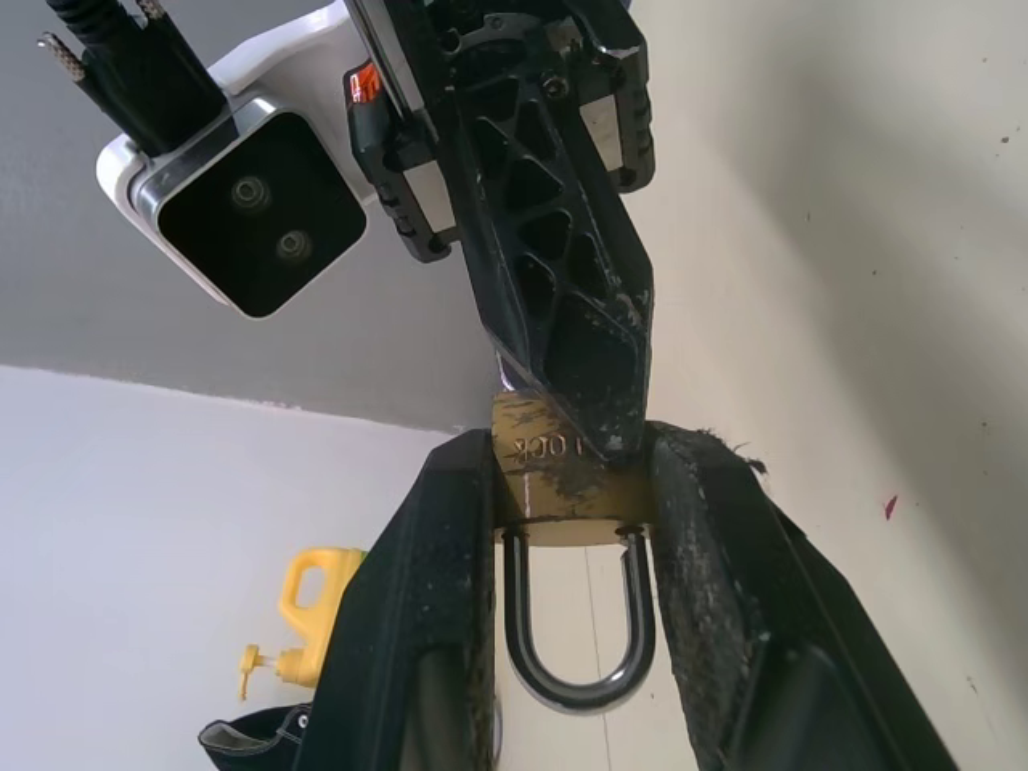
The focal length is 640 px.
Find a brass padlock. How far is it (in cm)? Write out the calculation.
Pixel: (566, 498)
Edge pixels: (501, 469), (644, 469)
Apparent size = 644 - 501 = 143 px
True size ≈ 2.0 cm
Distance = focal length · true size / apparent size = 640 · 2.0 / 143 = 9.0 cm
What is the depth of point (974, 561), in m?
0.137
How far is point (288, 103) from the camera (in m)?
0.141
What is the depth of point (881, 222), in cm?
18.1
